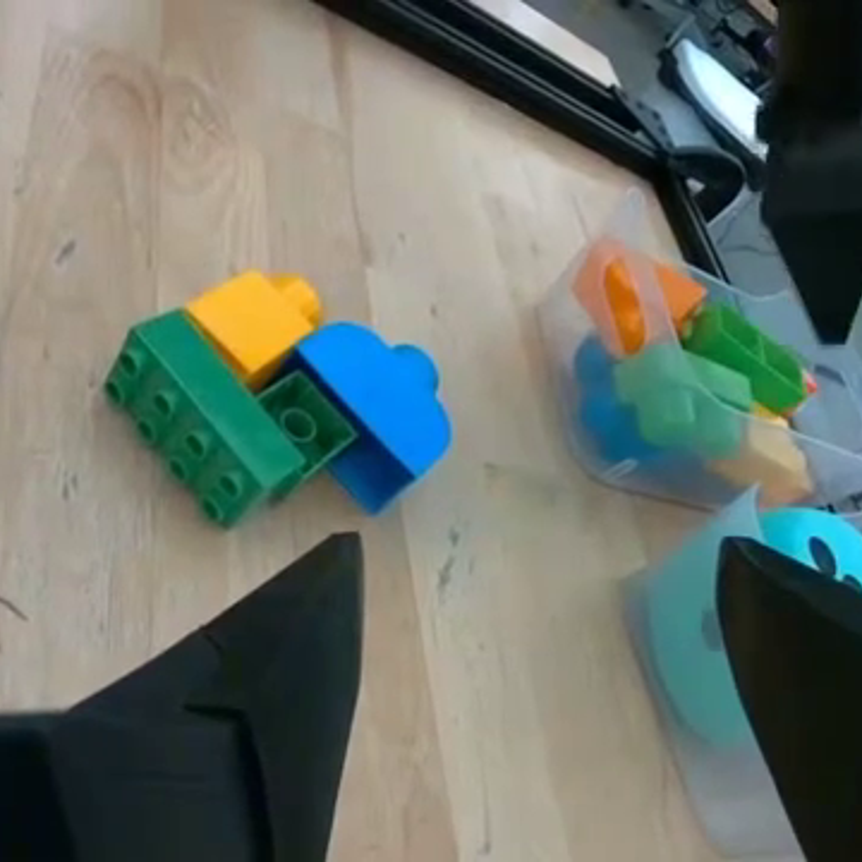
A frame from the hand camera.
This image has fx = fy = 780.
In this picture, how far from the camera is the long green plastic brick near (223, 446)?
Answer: 23.0 cm
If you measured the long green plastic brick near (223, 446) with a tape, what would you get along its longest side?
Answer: 6.5 cm
